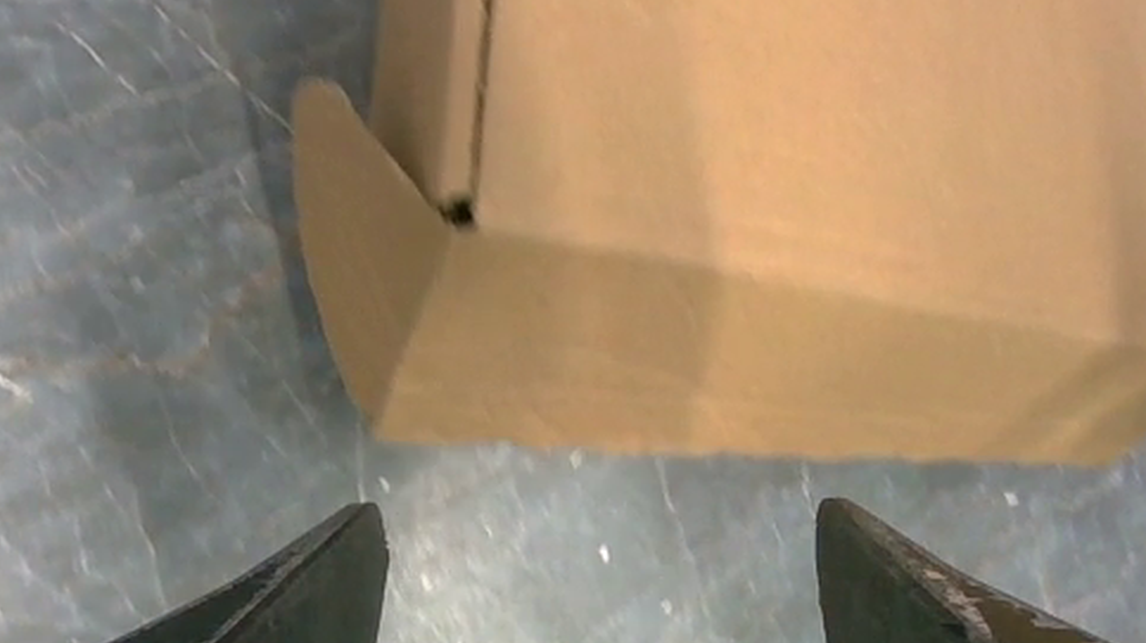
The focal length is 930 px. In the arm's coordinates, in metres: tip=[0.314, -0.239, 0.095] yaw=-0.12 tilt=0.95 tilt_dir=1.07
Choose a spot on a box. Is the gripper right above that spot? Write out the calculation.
Box: at (852, 148)
Where the gripper would land: (431, 479)
Gap right in the image ≈ 0.069 m
Gap up in the image ≈ 0.071 m
Image right, in the arm's axes = (cos(yaw), sin(yaw)) = (cos(-0.12), sin(-0.12)) = (0.993, -0.120)
Image up, in the arm's axes = (-sin(yaw), cos(yaw)) = (0.120, 0.993)
Move = gap right × image right + gap up × image up = 0.069 × (0.993, -0.120) + 0.071 × (0.120, 0.993) = (0.077, 0.062) m
Target = tip + move = (0.314, -0.239) + (0.077, 0.062) = (0.391, -0.177) m
Distance to move = √(0.077² + 0.062²) = 0.099 m
Lined up (within 0.02 m)? 0.099 ≥ 0.02, so no
